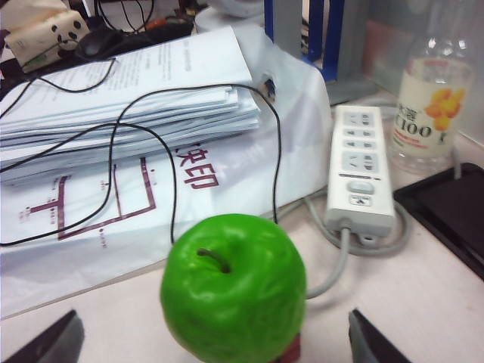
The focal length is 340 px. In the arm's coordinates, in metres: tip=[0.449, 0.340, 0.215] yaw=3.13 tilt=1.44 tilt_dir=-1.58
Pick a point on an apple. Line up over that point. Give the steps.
Apple: at (233, 290)
Spot straight below the gripper: below the image
Error right in the image ≈ 0.000 m
Error up in the image ≈ 0.041 m
Image right, in the arm's axes = (cos(yaw), sin(yaw)) = (cos(3.13), sin(3.13)) = (-1.000, 0.012)
Image up, in the arm's axes = (-sin(yaw), cos(yaw)) = (-0.012, -1.000)
Move = error right * image right + error up * image up = 0.000 * (-1.000, 0.012) + 0.041 * (-0.012, -1.000) = (0.000, -0.041) m
New position = tip + move = (0.449, 0.340) + (0.000, -0.041) = (0.449, 0.299) m
Length of the move = sqrt(0.000^2 + (-0.041)^2) = 0.041 m
Lined up already (within 0.02 m)? 0.041 >= 0.02, so no
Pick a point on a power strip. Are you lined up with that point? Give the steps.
Power strip: at (361, 170)
Spot straight below the gripper: below the image
Error right in the image ≈ 0.111 m
Error up in the image ≈ 0.218 m
Image right, in the arm's axes = (cos(yaw), sin(yaw)) = (cos(3.13), sin(3.13)) = (-1.000, 0.012)
Image up, in the arm's axes = (-sin(yaw), cos(yaw)) = (-0.012, -1.000)
Move = error right * image right + error up * image up = 0.111 * (-1.000, 0.012) + 0.218 * (-0.012, -1.000) = (-0.114, -0.217) m
New position = tip + move = (0.449, 0.340) + (-0.114, -0.217) = (0.335, 0.123) m
Length of the move = sqrt((-0.114)^2 + (-0.217)^2) = 0.245 m
Lined up (within 0.02 m)? 0.245 >= 0.02, so no
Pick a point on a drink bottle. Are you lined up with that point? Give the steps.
Drink bottle: at (431, 113)
Spot straight below the gripper: below the image
Error right in the image ≈ 0.181 m
Error up in the image ≈ 0.255 m
Image right, in the arm's axes = (cos(yaw), sin(yaw)) = (cos(3.13), sin(3.13)) = (-1.000, 0.012)
Image up, in the arm's axes = (-sin(yaw), cos(yaw)) = (-0.012, -1.000)
Move = error right * image right + error up * image up = 0.181 * (-1.000, 0.012) + 0.255 * (-0.012, -1.000) = (-0.184, -0.253) m
New position = tip + move = (0.449, 0.340) + (-0.184, -0.253) = (0.265, 0.087) m
Length of the move = sqrt((-0.184)^2 + (-0.253)^2) = 0.313 m
Lined up (within 0.02 m)? 0.313 >= 0.02, so no
